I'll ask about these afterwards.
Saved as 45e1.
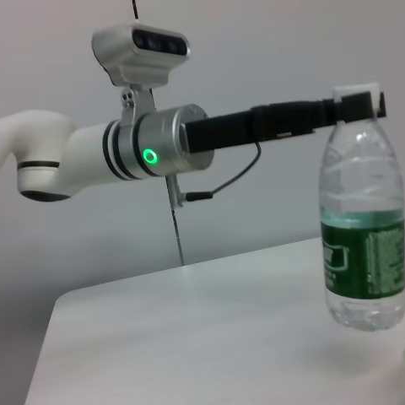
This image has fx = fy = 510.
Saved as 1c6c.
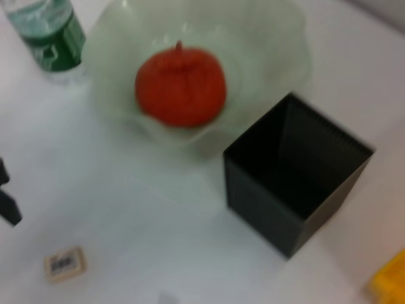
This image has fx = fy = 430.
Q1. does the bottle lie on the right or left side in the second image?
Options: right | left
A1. left

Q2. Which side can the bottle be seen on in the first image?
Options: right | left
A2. right

